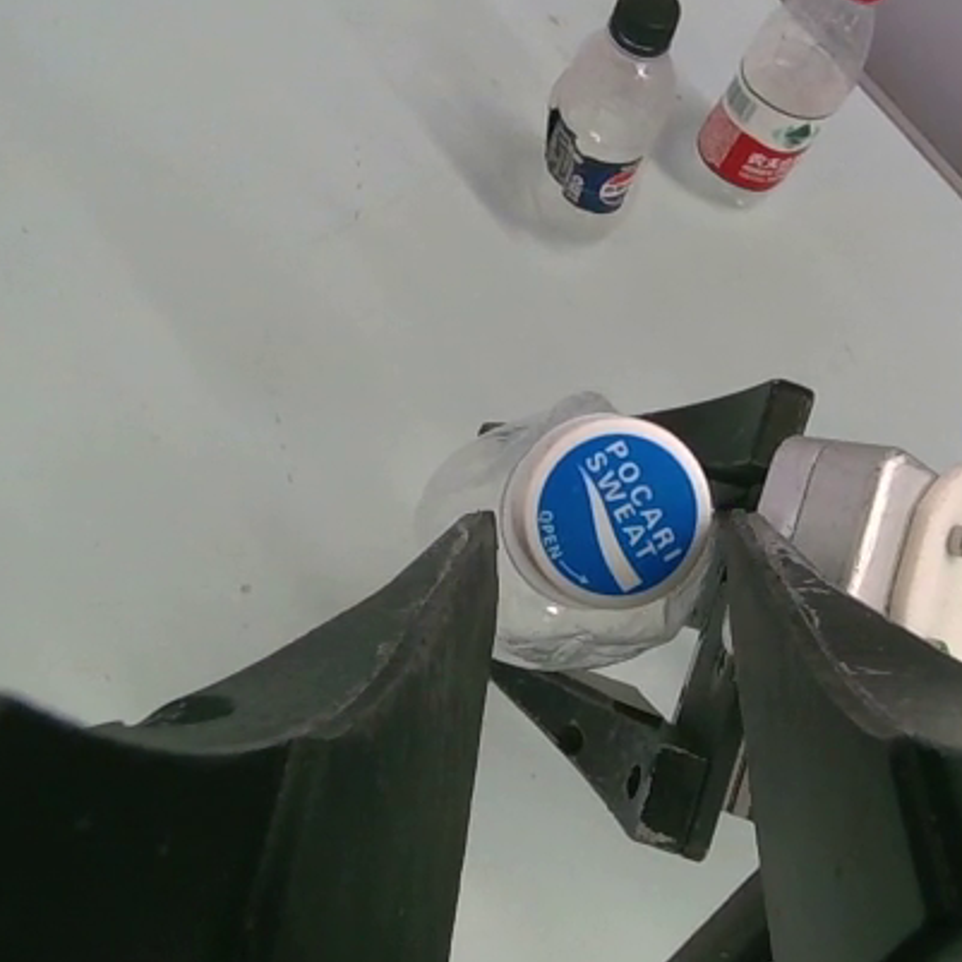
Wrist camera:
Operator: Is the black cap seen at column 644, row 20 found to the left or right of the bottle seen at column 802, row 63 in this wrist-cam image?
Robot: left
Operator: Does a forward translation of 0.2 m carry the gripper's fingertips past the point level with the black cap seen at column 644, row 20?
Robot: No
